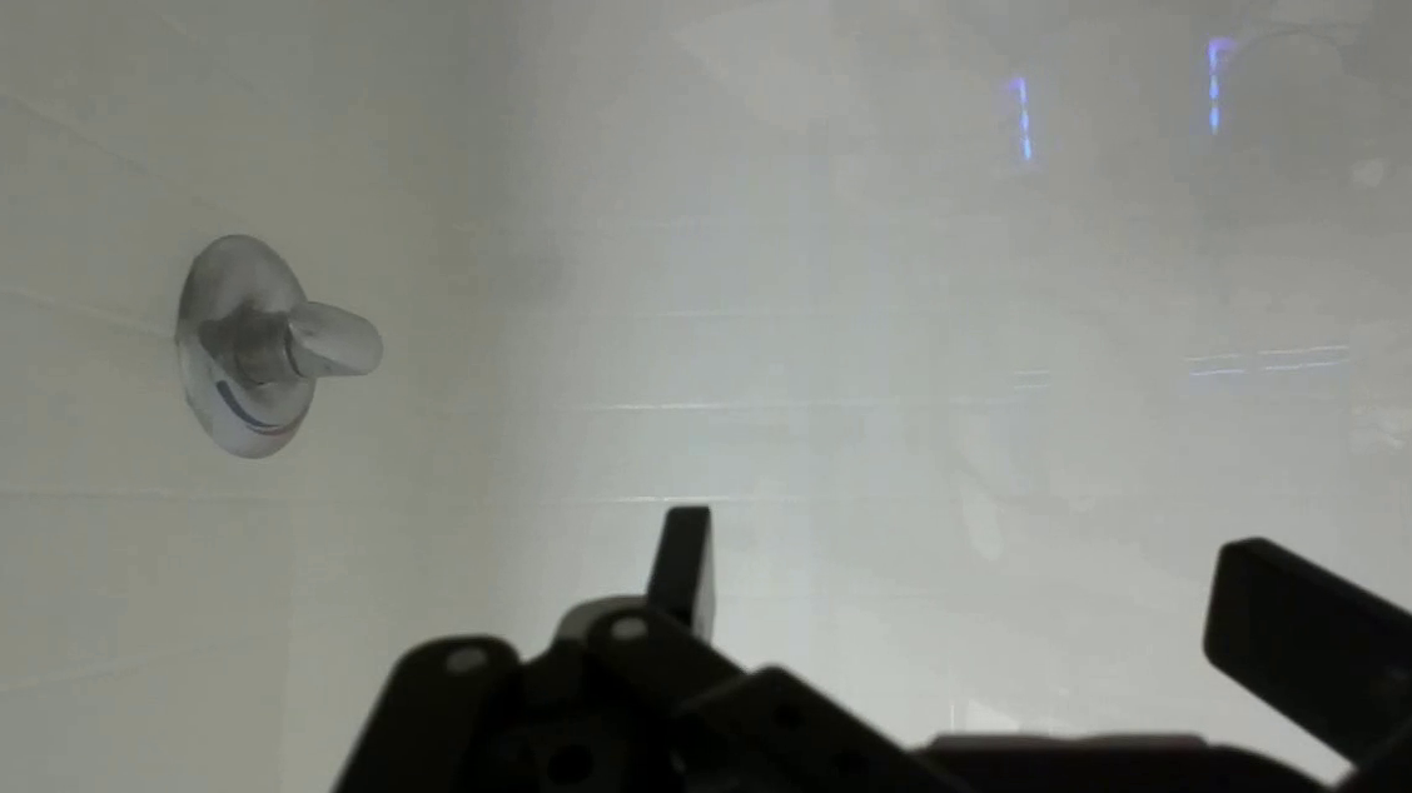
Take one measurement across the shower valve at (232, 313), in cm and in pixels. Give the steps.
Actual size: about 15.3 cm
Opposite edges: (190, 265), (311, 404)
Size in pixels = sqrt((311 - 190)^2 + (404 - 265)^2) = 184 px
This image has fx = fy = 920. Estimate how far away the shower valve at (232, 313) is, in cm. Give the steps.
Depth = focal length * actual size / size in pixels = 920 * 15.3 / 184 = 76.5 cm
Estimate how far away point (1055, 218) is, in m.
1.01
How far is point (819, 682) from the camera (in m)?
1.04
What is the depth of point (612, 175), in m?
1.07
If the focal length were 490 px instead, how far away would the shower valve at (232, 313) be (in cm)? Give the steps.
Depth = focal length * actual size / size in pixels = 490 * 15.3 / 184 = 40.7 cm
